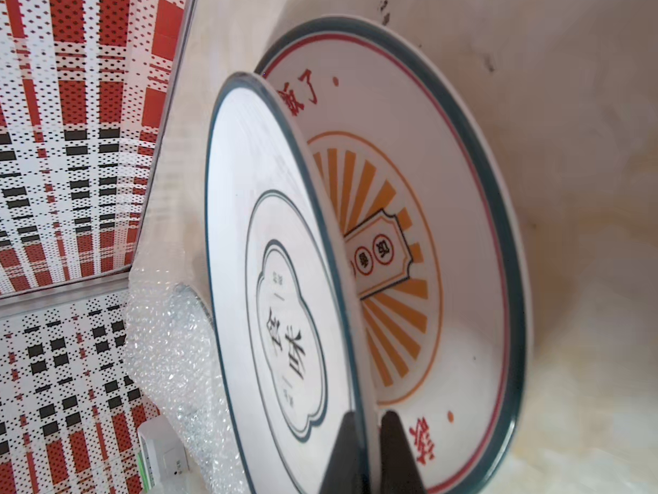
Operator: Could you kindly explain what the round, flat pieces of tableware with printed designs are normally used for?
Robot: They are normally used for serving and eating food.
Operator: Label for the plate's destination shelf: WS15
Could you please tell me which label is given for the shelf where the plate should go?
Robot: The label given for the plate's destination shelf is WS15.
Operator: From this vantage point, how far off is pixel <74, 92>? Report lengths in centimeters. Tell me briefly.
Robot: The depth is 38.3 centimetres.
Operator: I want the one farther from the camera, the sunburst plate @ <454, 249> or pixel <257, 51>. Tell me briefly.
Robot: That's pixel <257, 51>.
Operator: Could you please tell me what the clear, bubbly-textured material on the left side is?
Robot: Bubble wrap
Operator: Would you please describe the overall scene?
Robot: A dark gripper is at the rim of a white plate with a dark green edge, which is tilted in front of another plate decorated with an orange sunburst. They are on a pale, mottled surface, with bubble wrap nearby. Red, black and white checked material fills the left side of the view.
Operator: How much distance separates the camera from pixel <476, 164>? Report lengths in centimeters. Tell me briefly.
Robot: Estimated at 9.3 centimetres.
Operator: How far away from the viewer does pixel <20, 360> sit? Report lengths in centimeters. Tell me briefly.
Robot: About 75.2 centimetres from the camera.
